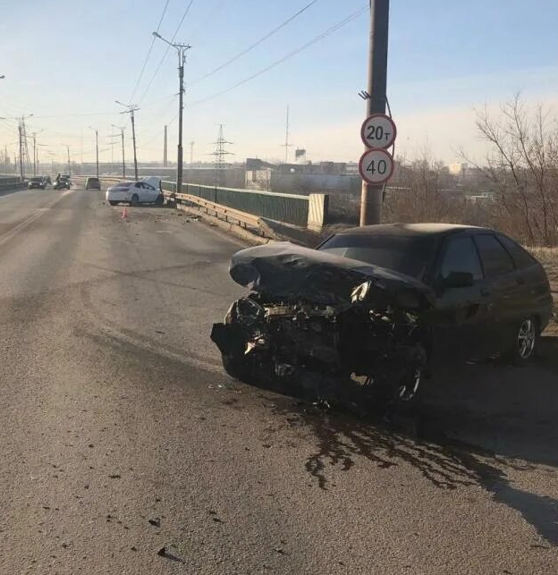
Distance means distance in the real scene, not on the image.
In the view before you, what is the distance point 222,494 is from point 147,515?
475 mm

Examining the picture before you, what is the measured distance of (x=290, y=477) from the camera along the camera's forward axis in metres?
4.28

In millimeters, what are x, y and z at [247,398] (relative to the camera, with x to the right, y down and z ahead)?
(-274, 959, 5901)

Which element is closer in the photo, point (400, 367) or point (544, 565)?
point (544, 565)

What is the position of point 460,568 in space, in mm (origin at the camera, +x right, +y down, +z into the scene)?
(872, 1345, 3247)

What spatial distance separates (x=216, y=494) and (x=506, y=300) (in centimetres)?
399

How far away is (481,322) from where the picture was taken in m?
6.35

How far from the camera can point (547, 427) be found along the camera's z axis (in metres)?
5.37

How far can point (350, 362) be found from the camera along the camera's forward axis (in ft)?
17.4

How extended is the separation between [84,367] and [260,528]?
3.67 m

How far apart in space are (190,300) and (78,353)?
3.68 metres

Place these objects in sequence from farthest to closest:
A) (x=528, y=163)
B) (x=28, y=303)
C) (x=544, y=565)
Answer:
(x=528, y=163) > (x=28, y=303) > (x=544, y=565)

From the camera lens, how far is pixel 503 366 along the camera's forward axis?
7101 mm

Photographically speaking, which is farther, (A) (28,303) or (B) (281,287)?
(A) (28,303)

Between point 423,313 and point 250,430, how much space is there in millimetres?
1708

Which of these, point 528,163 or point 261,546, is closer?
point 261,546

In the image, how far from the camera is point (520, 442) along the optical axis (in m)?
5.03

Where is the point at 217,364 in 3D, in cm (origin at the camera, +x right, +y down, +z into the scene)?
(-63, 79, 703)

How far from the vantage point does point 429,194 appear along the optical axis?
132ft

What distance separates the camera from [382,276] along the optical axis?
5346mm

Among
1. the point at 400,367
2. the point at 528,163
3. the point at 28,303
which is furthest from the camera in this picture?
the point at 528,163

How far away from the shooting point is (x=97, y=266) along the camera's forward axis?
47.9ft

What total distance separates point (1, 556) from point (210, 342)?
15.5ft
